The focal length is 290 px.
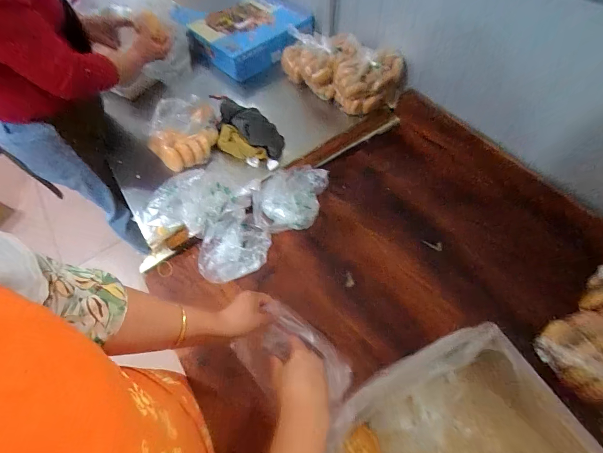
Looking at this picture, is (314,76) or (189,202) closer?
(189,202)

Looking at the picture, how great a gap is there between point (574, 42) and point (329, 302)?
0.907 meters

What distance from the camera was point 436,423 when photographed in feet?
1.448

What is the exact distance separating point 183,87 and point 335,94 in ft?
1.749

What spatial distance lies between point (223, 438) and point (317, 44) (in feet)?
3.211

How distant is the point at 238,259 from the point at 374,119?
1.835 ft

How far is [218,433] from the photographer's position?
0.575 metres

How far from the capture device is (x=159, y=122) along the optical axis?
76.0cm

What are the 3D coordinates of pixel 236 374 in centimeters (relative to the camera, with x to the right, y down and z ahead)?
(-13.9, 31.6, 61.7)

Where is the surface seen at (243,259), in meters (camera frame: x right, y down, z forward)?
(-0.133, 0.076, 0.665)

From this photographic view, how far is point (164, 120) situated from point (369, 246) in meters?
0.621

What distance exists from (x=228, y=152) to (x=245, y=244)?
0.963ft

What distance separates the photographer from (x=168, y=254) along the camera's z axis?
721mm

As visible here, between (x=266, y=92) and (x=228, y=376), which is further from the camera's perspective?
(x=266, y=92)

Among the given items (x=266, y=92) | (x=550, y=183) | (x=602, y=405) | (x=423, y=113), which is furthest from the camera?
(x=266, y=92)

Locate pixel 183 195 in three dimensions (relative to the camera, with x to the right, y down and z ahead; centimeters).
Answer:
(-27.6, -7.2, 67.9)

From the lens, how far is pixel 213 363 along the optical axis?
61.6cm

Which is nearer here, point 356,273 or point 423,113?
point 356,273

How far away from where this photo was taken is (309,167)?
77.2cm

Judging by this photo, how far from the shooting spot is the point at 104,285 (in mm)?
355

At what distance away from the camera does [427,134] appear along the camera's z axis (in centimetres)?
77.9

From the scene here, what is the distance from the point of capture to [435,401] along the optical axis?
45.4cm

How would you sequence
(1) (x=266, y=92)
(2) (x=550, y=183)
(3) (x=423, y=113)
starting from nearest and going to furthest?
(2) (x=550, y=183) < (3) (x=423, y=113) < (1) (x=266, y=92)
